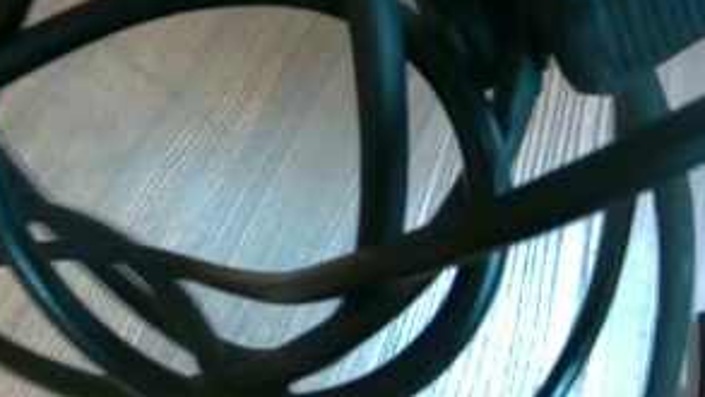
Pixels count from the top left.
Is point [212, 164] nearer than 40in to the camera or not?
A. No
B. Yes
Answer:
B.
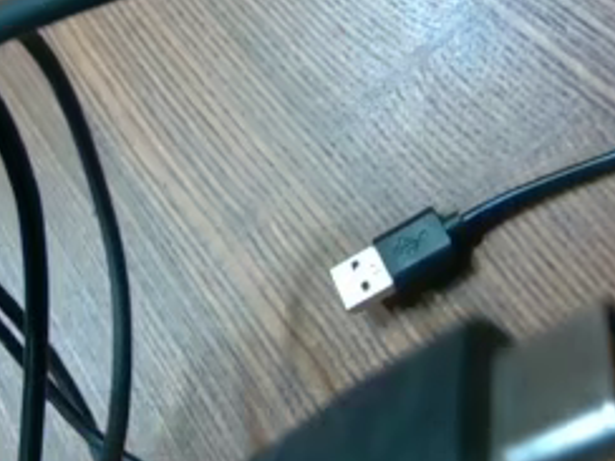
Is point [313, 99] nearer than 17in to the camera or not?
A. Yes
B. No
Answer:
A.
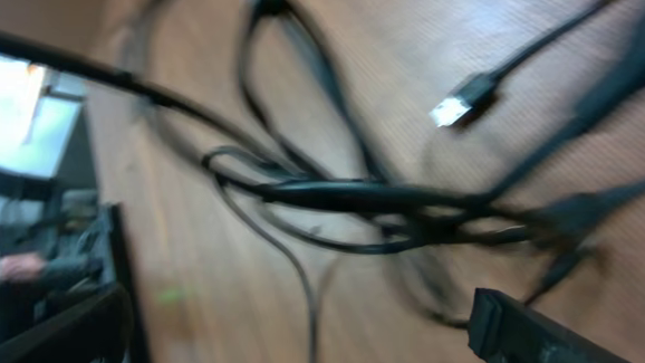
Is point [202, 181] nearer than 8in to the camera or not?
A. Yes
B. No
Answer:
B.
